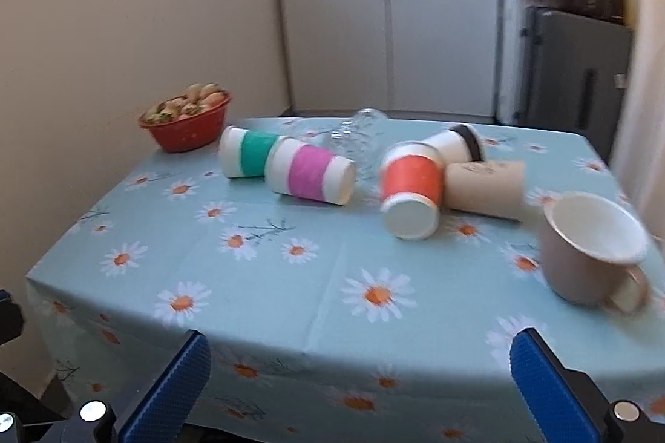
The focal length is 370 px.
Q: To make the tan cup at (579, 273)'s bounding box enclose the orange-banded cup at (411, 169) as well, do you extend it on the left or right side?
A: left
Q: In the image, which direction should the tan cup at (579, 273) be nudged to increase its distance from the orange-banded cup at (411, 169), right or left?
A: right
